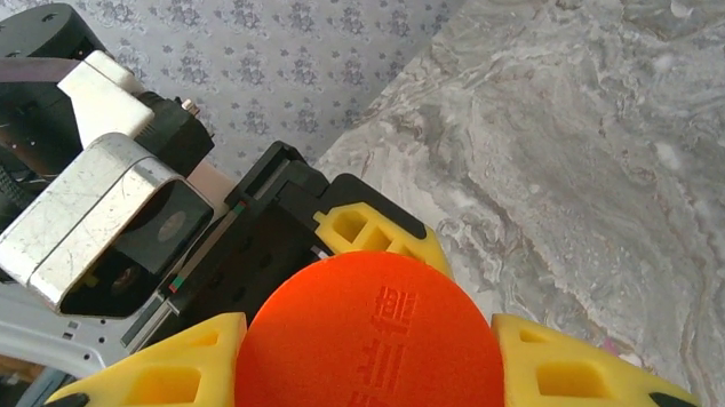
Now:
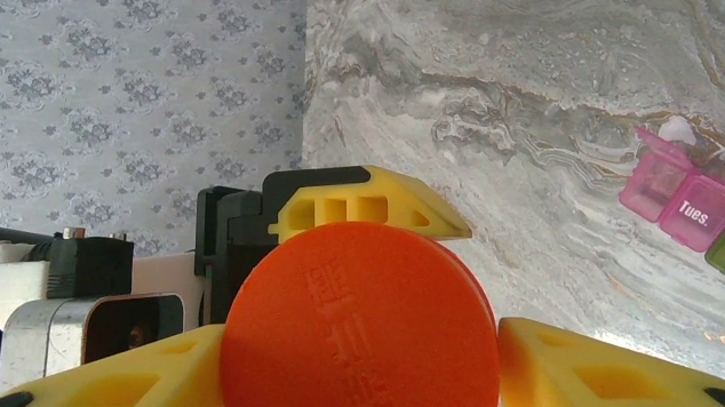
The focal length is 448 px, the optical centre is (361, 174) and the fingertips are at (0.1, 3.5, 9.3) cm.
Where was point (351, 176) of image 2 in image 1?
[409, 225]
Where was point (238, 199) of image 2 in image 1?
[306, 172]
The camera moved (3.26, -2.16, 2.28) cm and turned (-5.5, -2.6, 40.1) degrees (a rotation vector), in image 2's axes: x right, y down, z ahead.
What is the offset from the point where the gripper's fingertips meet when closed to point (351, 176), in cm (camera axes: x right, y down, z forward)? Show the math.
Same point in image 1: (409, 225)
Lens distortion: small
With the camera's turn undone = (409, 225) rotated by (5.5, 2.6, -40.1) degrees = (435, 136)
Parallax in x = 435 - 351 = 84 px
Pixels from centre = 435 - 361 = 74 px
Depth = (focal length × move right - pixels from centre × move ahead) / parallax = (448 × 3.26 - 74 × 2.28) / 84 = (1460.48 - 168.72) / 84 = 1291.76 / 84 = 15.4 cm
Right of the camera = (x - centre x) × depth / focal length = (351 - 361) × 15.4 / 448 = -0.3 cm
Down from the camera = (y - centre y) × depth / focal length = (176 - 174) × 15.4 / 448 = 0.1 cm
Offset = (right, down, depth) - fingertips = (-0.3, 0.1, 15.4) - (0.1, 3.5, 9.3) = (-0.4, -3.4, 6.1) cm
Is that point where the fingertips would close? no
